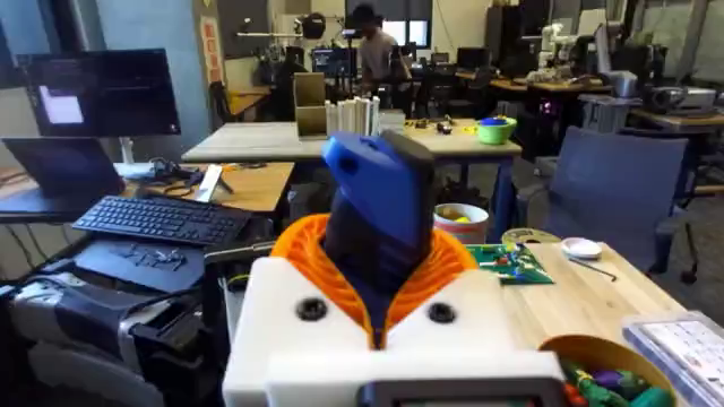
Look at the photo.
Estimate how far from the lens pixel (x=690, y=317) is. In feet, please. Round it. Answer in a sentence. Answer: Relative to the camera, pixel (x=690, y=317) sits at a depth of 2 feet.
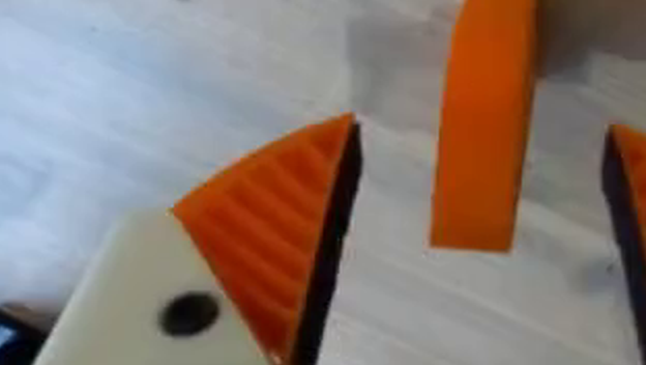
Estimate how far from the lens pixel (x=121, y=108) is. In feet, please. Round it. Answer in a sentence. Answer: Relative to the camera, pixel (x=121, y=108) sits at a depth of 1 foot.
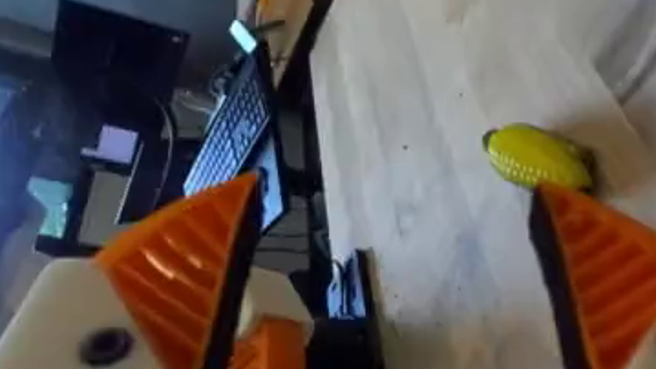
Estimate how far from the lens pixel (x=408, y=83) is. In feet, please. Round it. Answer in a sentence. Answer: Relative to the camera, pixel (x=408, y=83) sits at a depth of 2 feet.
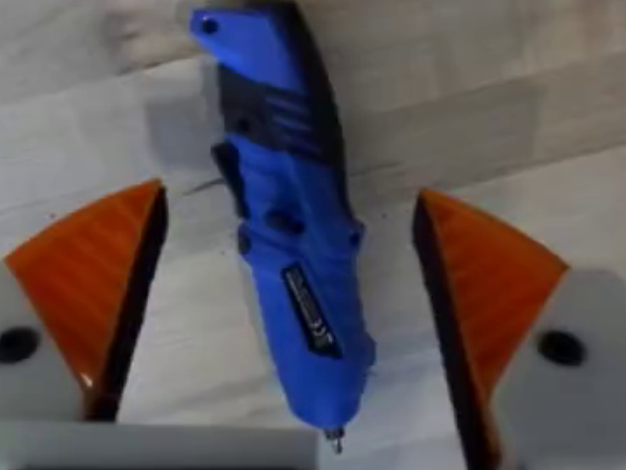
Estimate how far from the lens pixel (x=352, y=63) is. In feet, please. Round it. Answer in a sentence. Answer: Relative to the camera, pixel (x=352, y=63) sits at a depth of 1 foot.
